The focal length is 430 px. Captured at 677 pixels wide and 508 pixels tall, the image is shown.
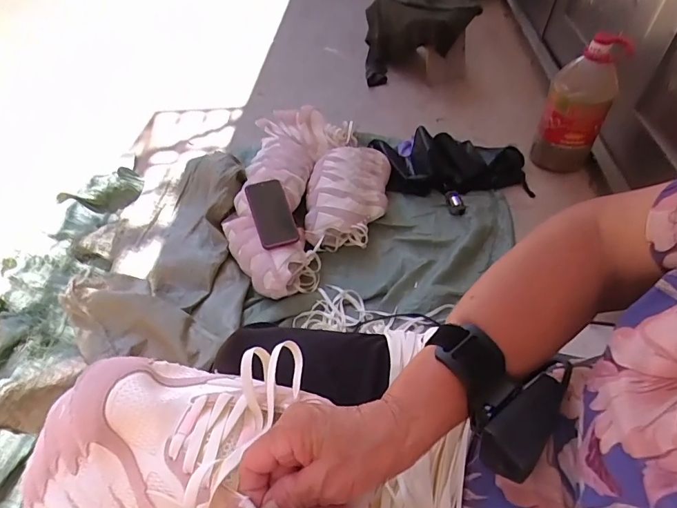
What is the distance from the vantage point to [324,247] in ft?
3.59

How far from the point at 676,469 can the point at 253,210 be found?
853 millimetres

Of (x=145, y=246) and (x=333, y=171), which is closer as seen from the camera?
(x=145, y=246)

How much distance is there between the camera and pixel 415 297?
94.7 cm

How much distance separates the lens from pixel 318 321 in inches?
35.43

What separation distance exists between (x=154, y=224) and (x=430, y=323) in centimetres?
69.2

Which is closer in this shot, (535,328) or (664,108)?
(535,328)

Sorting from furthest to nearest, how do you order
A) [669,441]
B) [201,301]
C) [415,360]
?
[201,301], [415,360], [669,441]

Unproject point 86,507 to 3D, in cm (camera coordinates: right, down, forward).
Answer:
(-19.4, 19.6, 33.4)

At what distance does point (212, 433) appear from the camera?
0.982ft

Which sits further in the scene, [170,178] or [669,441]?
[170,178]

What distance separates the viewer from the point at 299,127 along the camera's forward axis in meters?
1.20

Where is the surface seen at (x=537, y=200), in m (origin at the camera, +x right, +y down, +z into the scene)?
(0.557, -0.150, 1.212)

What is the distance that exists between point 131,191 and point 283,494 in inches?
42.81

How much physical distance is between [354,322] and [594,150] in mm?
828

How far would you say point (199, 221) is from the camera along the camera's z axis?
1.02m

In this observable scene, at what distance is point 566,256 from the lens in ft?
0.97

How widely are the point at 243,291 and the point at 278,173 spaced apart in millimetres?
292

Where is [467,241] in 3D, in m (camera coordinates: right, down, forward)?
(0.306, -0.030, 1.024)

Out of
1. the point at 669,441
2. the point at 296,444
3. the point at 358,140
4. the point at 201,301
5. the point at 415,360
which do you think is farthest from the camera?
the point at 358,140

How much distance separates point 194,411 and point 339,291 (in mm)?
673

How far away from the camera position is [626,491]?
0.20m

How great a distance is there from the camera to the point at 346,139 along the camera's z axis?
1222 millimetres
